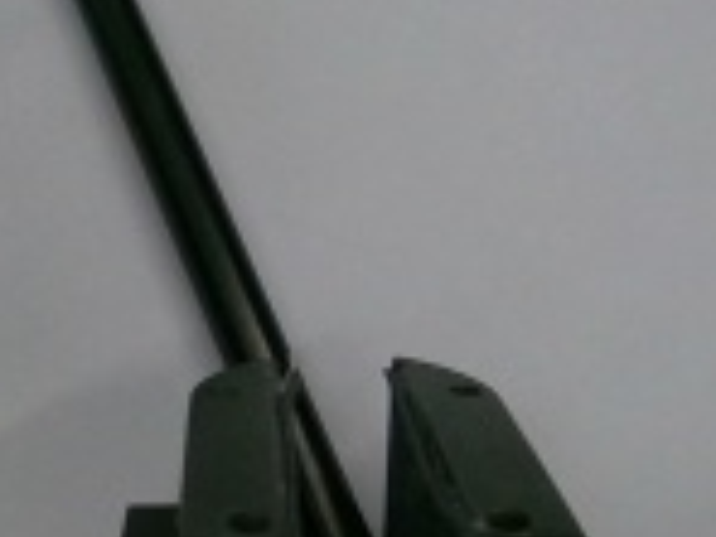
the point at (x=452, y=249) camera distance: 5.0 inches
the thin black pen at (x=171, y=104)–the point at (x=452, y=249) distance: 1.5 inches
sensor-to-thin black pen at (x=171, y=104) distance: 5.1 inches
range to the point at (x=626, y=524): 4.5 inches
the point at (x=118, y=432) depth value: 4.4 inches
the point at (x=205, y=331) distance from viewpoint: 4.7 inches
